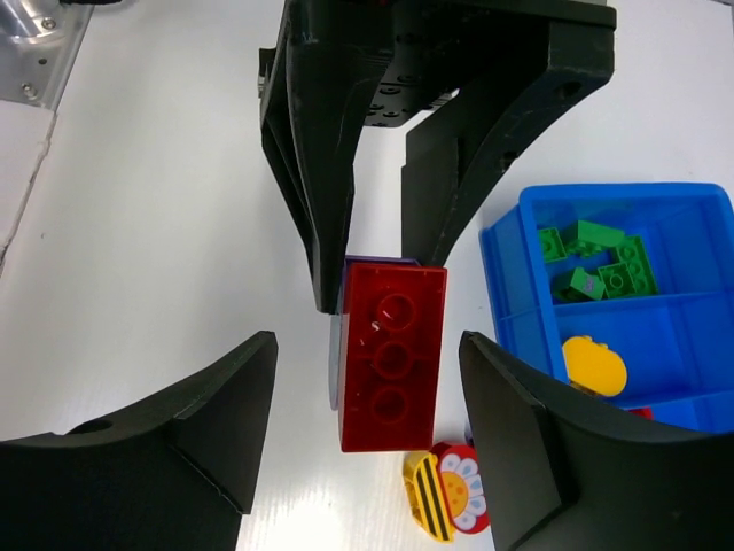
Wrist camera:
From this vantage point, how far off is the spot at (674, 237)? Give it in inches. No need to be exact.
17 inches
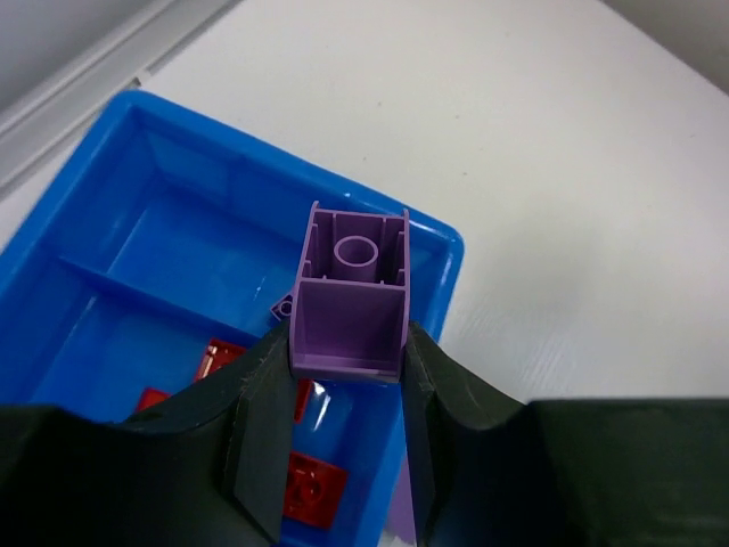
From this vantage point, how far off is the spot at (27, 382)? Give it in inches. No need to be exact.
9 inches
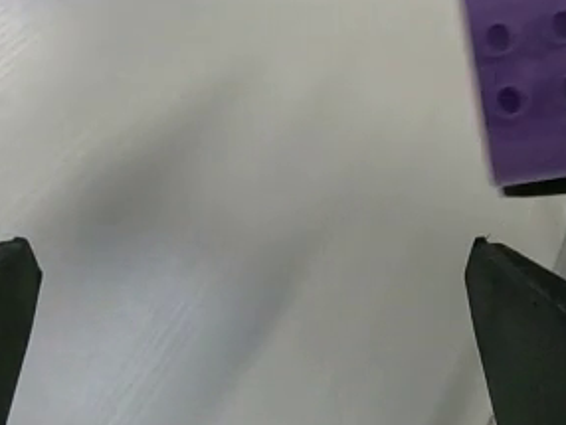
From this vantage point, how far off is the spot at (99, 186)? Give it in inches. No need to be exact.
14 inches
